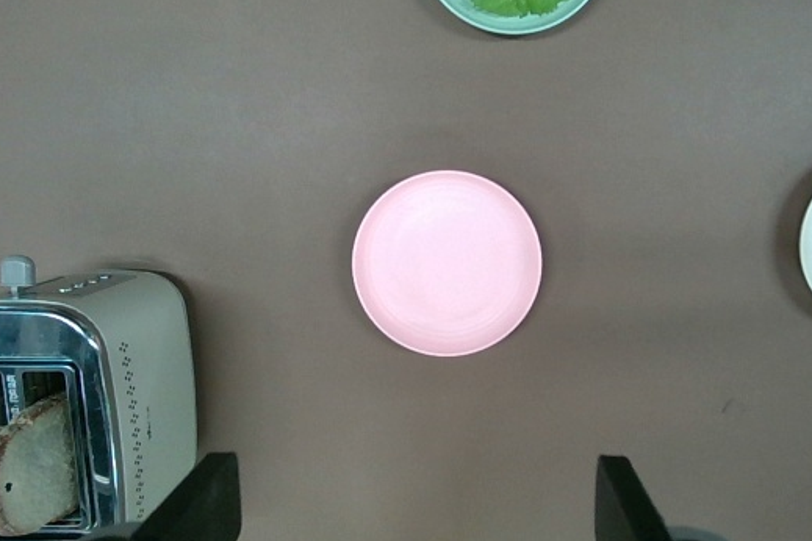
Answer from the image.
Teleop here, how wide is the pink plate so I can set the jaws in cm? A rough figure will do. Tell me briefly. About 20 centimetres.
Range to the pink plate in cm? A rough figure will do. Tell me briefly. Around 65 centimetres.
